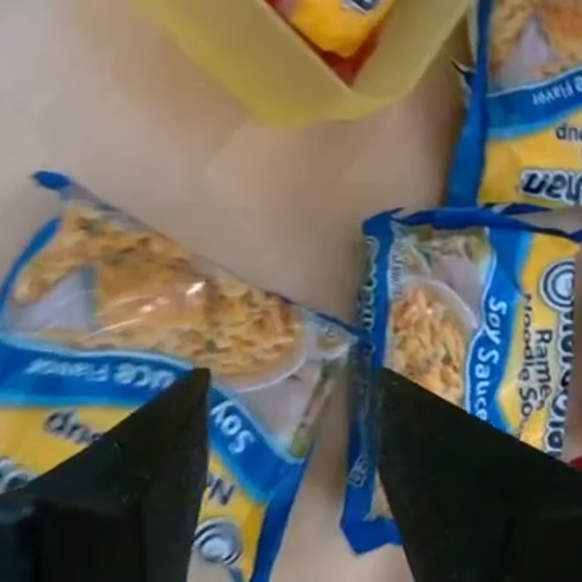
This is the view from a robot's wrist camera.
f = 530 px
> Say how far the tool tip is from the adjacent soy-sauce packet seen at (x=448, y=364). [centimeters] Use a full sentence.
Measured from the fingertips, the adjacent soy-sauce packet seen at (x=448, y=364) is 13.5 cm away.
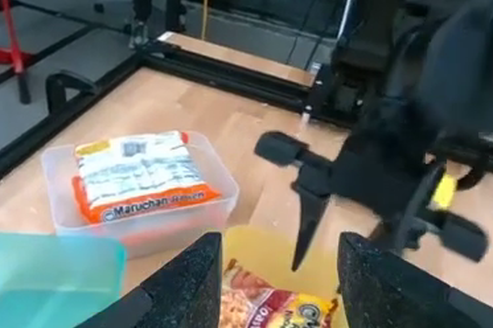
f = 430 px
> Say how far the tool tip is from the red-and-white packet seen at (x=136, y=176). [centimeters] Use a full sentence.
Measured from the fingertips, the red-and-white packet seen at (x=136, y=176) is 34.7 cm away.
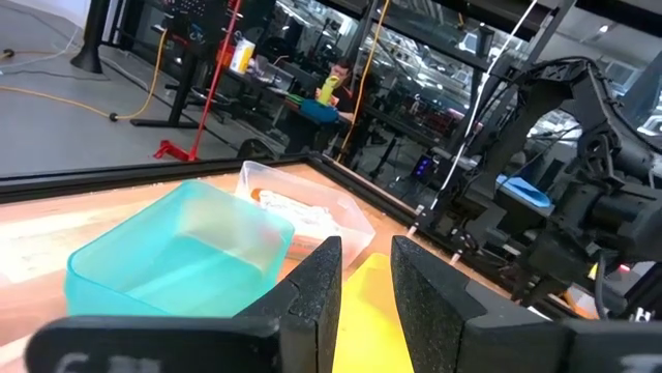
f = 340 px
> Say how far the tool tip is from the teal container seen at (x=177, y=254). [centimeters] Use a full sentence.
Measured from the fingertips, the teal container seen at (x=177, y=254) is 29.8 cm away.
